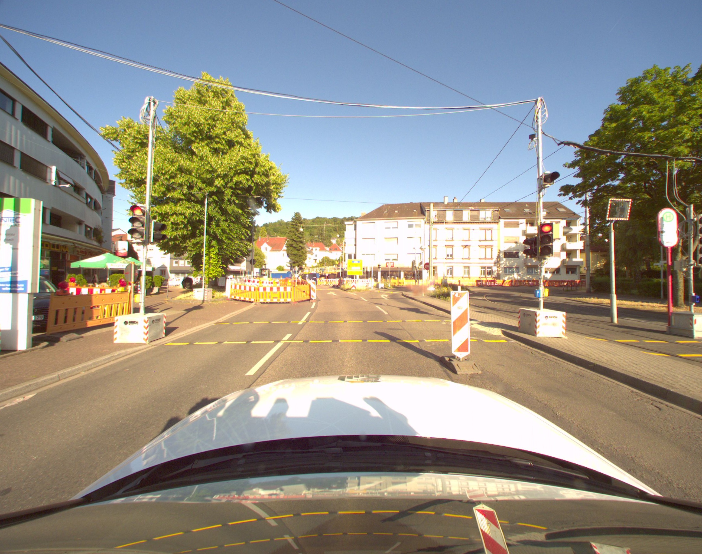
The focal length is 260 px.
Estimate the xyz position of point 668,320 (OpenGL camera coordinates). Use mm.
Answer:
(9269, -1324, -7786)

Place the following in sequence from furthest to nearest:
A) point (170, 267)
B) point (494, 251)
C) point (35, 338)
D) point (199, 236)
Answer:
1. point (170, 267)
2. point (494, 251)
3. point (199, 236)
4. point (35, 338)

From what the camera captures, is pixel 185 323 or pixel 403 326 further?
pixel 185 323

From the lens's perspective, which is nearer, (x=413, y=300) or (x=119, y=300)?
(x=119, y=300)

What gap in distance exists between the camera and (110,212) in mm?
31735

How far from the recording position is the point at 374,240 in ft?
163

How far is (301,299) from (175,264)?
2312 inches

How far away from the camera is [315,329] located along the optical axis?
761cm

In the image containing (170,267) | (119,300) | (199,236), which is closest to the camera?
(119,300)

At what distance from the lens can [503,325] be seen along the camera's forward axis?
7589 mm

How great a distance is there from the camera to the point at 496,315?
32.7ft

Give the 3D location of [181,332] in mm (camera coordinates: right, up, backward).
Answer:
(-5006, -1599, -7526)

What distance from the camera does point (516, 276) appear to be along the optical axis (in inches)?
1836

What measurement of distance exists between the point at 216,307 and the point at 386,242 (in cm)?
3900

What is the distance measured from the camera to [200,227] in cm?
1609

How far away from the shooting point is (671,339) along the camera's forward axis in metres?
6.80

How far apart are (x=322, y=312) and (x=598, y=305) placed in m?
15.8

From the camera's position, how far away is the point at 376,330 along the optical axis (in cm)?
733

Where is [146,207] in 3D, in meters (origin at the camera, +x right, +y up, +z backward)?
(-5.21, 1.67, -6.52)

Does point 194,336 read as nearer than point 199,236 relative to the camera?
Yes

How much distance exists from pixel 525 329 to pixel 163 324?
938cm

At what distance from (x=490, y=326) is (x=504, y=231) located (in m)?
46.3

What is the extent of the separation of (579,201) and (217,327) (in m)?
20.5
